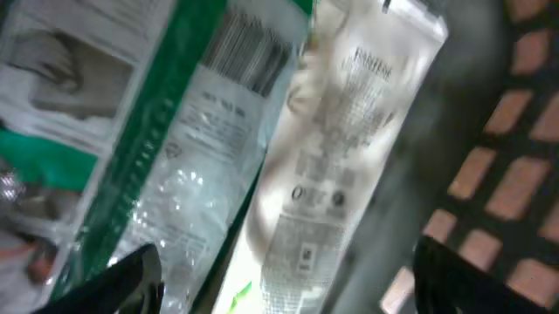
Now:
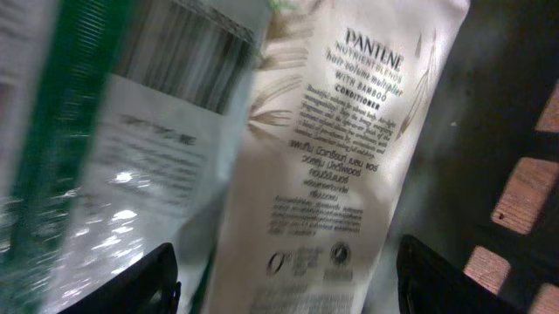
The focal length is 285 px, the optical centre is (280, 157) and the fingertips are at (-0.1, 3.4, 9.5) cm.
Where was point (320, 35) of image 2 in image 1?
[339, 51]
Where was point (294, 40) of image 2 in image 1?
[321, 53]
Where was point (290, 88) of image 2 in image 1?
[317, 83]
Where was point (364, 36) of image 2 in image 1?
[368, 53]
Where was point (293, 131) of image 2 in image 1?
[316, 111]
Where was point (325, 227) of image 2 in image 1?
[330, 179]
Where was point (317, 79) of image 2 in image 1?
[335, 79]
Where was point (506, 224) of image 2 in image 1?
[455, 196]
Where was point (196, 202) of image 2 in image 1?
[241, 158]
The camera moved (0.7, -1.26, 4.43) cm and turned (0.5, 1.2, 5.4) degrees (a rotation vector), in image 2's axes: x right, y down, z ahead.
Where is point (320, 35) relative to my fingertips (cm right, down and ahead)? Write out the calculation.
Match in image 1: (339, 51)
Lens distortion: small
Without the rotation = (339, 51) rotated by (-0.5, -1.2, -5.4) degrees = (323, 49)
Disparity in y = 49 - 35 = 14 px
Pixels from centre = 49 - 157 = -108 px
Depth = (focal length * move down - pixels from centre * move ahead) / disparity = (285 * (-1.26) - (-108) * 4.43) / 14 = (-359.1 - (-478.44)) / 14 = 119.34 / 14 = 8.5 cm
Right of the camera = (x - centre x) * depth / focal length = (320 - 280) * 8.5 / 285 = 1.2 cm
Down from the camera = (y - centre y) * depth / focal length = (35 - 157) * 8.5 / 285 = -3.6 cm
From the fingertips = (right, down, depth) - fingertips = (1.2, -3.6, 8.5) - (-0.1, 3.4, 9.5) = (1.3, -7.0, -1.0) cm
Between the fingers? no
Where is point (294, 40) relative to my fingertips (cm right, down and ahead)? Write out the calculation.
Match in image 1: (321, 53)
Lens distortion: small
Without the rotation = (321, 53) rotated by (-0.5, -1.2, -5.4) degrees = (305, 53)
Disparity in y = 53 - 40 = 13 px
Pixels from centre = 53 - 157 = -104 px
Depth = (focal length * move down - pixels from centre * move ahead) / disparity = (285 * (-1.26) - (-104) * 4.43) / 13 = (-359.1 - (-460.72)) / 13 = 101.62 / 13 = 7.8 cm
Right of the camera = (x - centre x) * depth / focal length = (294 - 280) * 7.8 / 285 = 0.4 cm
Down from the camera = (y - centre y) * depth / focal length = (40 - 157) * 7.8 / 285 = -3.2 cm
From the fingertips = (right, down, depth) - fingertips = (0.4, -3.2, 7.8) - (-0.1, 3.4, 9.5) = (0.5, -6.6, -1.7) cm
Between the fingers? no
